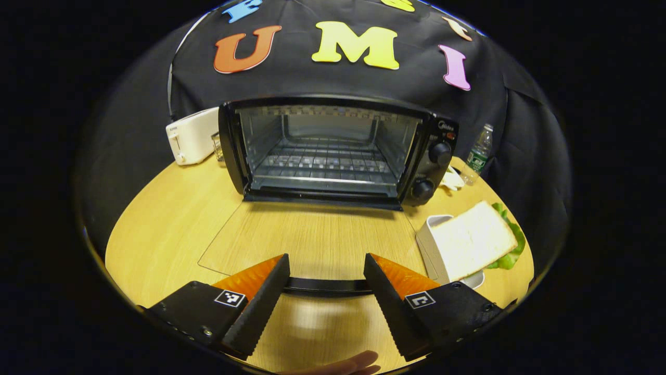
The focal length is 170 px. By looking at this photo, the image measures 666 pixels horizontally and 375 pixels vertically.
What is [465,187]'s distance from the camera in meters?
0.349

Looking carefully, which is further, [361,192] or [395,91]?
[395,91]

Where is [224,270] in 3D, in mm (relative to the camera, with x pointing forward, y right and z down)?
(160, -139, 117)

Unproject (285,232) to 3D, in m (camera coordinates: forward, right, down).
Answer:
(0.226, -0.066, 0.068)

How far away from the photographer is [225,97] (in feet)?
1.506

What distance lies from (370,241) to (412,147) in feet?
0.525

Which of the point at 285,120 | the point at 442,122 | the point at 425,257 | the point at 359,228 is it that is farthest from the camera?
the point at 285,120

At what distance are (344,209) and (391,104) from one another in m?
0.193

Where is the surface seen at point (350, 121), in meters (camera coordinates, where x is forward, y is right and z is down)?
(0.374, 0.048, -0.195)

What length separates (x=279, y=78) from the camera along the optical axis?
453 mm

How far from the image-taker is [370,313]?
13.3cm

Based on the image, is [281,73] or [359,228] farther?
[281,73]

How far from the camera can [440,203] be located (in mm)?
293

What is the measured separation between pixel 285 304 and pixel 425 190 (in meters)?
0.253

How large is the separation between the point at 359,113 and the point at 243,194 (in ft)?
0.735

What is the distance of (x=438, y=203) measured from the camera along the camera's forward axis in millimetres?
291

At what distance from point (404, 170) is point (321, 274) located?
0.196 meters

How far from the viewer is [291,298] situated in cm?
14.7

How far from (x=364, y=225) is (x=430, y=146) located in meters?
0.162

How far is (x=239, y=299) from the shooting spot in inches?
2.39

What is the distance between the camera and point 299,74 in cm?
45.2

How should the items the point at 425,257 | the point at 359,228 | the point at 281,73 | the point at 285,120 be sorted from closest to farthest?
the point at 425,257
the point at 359,228
the point at 285,120
the point at 281,73

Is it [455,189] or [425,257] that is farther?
[455,189]
